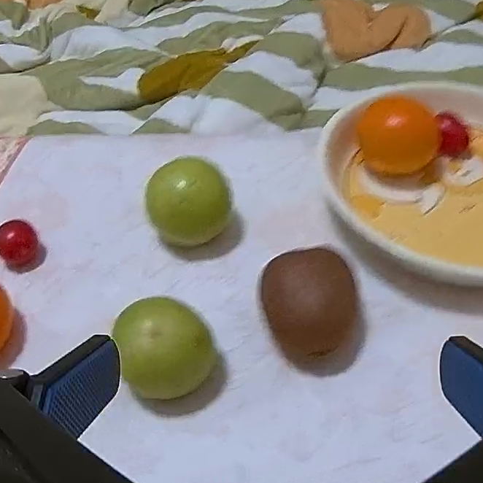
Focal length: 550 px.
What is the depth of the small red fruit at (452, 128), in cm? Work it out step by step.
Real size ~ 3.4 cm
Endpoints: (451, 113), (455, 158)
Size in pixels = sqrt((455 - 451)**2 + (158 - 113)**2) = 45 px
Depth = focal length * real size / size in pixels = 550 * 3.4 / 45 = 41.6 cm
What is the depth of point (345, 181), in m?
0.374
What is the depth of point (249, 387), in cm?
27.2
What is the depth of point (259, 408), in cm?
26.3
